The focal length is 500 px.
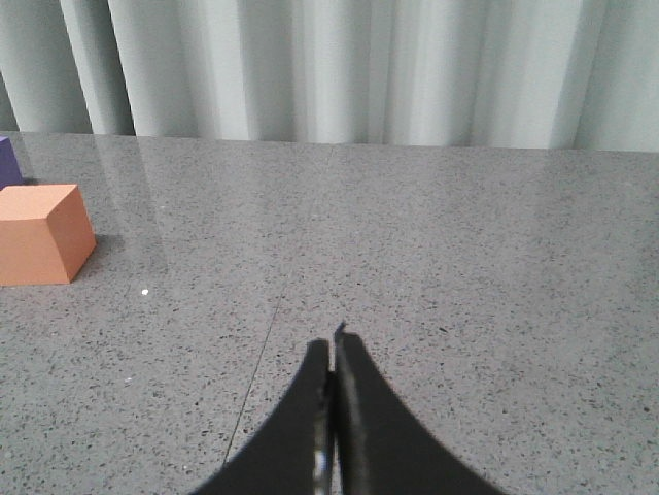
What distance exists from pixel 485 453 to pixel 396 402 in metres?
0.218

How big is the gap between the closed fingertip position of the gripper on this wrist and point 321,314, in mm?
258

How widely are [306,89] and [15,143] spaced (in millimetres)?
423

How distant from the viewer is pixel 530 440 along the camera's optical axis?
27.7 centimetres

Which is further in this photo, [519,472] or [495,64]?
[495,64]

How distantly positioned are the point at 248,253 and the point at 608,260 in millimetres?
308

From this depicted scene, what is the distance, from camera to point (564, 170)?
59.1 centimetres

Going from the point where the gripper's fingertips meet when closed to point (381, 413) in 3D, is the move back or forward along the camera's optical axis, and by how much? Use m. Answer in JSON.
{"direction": "back", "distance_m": 0.036}

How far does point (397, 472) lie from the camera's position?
65 millimetres

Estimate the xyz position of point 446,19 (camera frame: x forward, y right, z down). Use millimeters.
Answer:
(593, 132, -254)

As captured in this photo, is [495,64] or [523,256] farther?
[495,64]

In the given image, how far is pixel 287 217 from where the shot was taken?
0.508m

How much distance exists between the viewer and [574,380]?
1.029 feet

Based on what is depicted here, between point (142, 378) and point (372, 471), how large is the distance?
0.963 ft

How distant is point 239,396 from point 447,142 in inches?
18.84

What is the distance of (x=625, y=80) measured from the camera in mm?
620

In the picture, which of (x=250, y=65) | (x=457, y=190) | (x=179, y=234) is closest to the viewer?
(x=179, y=234)

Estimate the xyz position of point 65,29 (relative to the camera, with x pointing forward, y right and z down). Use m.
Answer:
(0.663, -0.350, -0.270)

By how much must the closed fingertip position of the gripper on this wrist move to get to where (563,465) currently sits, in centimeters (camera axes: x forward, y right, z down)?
(14.6, 11.9, 8.7)

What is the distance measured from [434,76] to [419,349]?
1.331 feet

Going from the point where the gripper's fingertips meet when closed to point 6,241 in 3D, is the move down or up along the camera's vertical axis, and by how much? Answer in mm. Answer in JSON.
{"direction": "up", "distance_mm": 28}

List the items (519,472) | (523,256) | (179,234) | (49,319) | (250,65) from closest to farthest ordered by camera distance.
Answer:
(519,472) < (49,319) < (523,256) < (179,234) < (250,65)

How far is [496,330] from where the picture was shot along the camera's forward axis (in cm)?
35.4

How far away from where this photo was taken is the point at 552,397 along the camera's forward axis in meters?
0.303

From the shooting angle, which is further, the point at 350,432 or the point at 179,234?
the point at 179,234

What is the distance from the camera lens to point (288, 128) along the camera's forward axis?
698 millimetres

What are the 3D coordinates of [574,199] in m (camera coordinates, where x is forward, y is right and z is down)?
(0.527, 0.250, -0.039)
